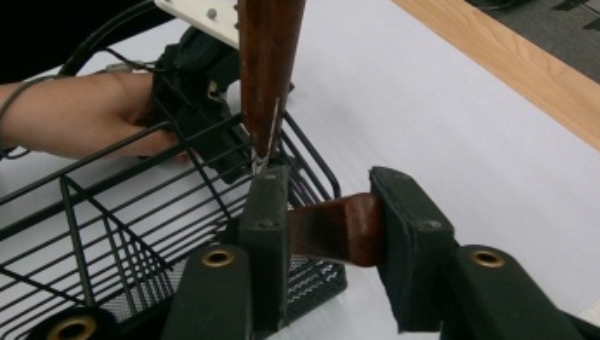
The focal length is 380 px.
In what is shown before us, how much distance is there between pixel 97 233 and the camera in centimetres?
31.2

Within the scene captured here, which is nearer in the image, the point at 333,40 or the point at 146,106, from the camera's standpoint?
the point at 146,106

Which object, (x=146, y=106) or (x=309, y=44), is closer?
(x=146, y=106)

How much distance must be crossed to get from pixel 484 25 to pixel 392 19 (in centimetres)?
11.0

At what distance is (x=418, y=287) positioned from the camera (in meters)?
0.075

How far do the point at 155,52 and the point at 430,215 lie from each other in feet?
1.419

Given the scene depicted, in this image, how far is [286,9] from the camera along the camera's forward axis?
11.9 centimetres

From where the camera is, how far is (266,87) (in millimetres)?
147

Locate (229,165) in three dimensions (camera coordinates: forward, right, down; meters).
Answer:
(0.277, -0.052, -0.003)

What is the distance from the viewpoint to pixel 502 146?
12.55 inches

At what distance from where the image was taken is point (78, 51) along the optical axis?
0.284 m

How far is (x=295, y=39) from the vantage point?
13.0 centimetres

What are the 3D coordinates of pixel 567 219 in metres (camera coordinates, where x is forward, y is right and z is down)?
(0.278, 0.199, 0.037)

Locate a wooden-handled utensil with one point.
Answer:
(340, 228)

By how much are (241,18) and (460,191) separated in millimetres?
227

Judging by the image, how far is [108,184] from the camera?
0.179m

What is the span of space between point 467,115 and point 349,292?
0.194 meters

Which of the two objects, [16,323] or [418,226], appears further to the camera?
[16,323]
